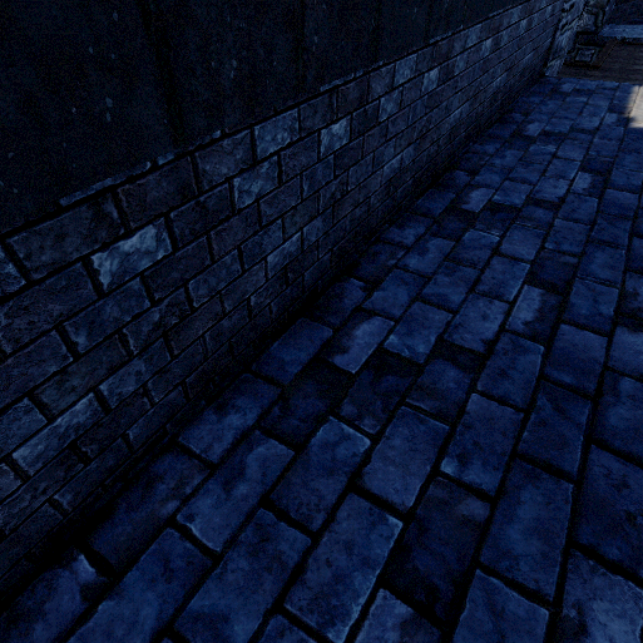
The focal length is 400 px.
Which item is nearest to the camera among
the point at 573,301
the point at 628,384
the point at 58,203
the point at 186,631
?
the point at 58,203

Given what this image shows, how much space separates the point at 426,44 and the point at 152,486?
10.0ft

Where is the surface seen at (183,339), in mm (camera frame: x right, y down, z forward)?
(-599, 79, 1691)

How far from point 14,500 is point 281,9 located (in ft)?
6.44

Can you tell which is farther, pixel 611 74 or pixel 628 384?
pixel 611 74

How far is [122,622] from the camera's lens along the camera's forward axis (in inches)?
50.2

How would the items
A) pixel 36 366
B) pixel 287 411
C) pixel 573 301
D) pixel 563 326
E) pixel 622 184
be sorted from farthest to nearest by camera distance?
pixel 622 184 → pixel 573 301 → pixel 563 326 → pixel 287 411 → pixel 36 366

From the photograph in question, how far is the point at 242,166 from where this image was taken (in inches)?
64.5

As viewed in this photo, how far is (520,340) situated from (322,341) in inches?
44.1

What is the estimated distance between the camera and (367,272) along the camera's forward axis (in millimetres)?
2860

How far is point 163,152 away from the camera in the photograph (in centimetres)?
129

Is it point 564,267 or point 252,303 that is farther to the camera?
point 564,267

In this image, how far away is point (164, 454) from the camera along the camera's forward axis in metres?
1.78

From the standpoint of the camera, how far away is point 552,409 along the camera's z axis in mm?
1993

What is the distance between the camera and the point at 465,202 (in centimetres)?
365

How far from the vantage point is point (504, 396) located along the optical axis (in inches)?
80.7

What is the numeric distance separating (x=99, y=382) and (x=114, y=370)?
0.22 ft

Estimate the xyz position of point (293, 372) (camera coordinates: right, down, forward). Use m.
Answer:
(-0.15, 0.28, 2.14)

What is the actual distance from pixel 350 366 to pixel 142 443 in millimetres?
1104

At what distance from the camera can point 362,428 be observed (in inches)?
75.2

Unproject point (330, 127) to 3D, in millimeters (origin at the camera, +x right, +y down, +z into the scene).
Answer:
(36, -977, 2098)

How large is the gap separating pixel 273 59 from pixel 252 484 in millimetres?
1697
